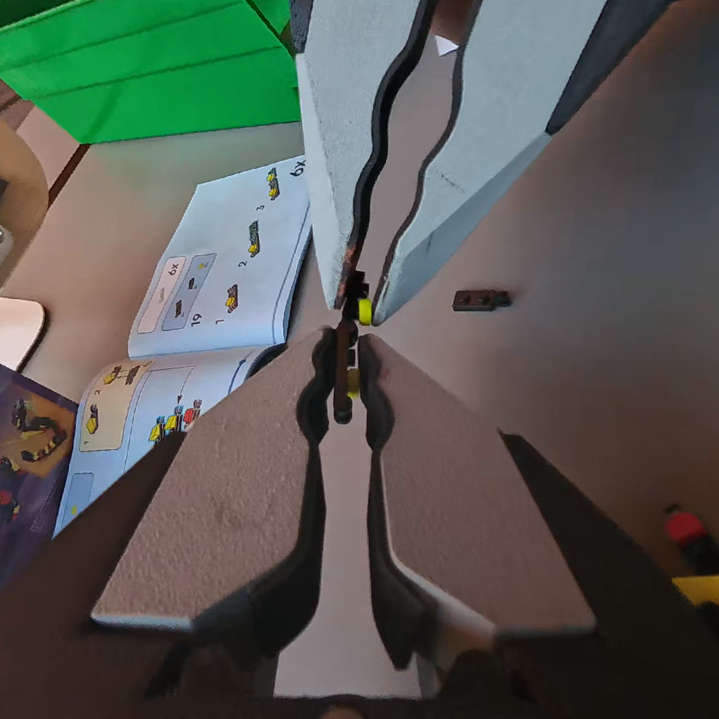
(1) How long would a straight line from the green bin at (147, 37) to the open instruction booklet at (226, 275) be?
Solution: 15.7 cm
(2) Depth check: which is nearer the camera, the point at (695, 525) or the green bin at (147, 37)?
Solution: the point at (695, 525)
(3) If I drew a straight line from the point at (714, 457) to the point at (318, 494), how long would it be?
Solution: 12.8 cm
(4) Camera-to-open instruction booklet at (226, 275) range?
Solution: 28.1 cm
(5) How far into the scene is the point at (497, 334), counting from the camera?
Solution: 20.0 cm
(6) how far between the point at (187, 407) and the point at (497, 334)
Solution: 13.3 cm
(7) What's the distance to the point at (714, 457) from the camera position?
Solution: 15.0 cm
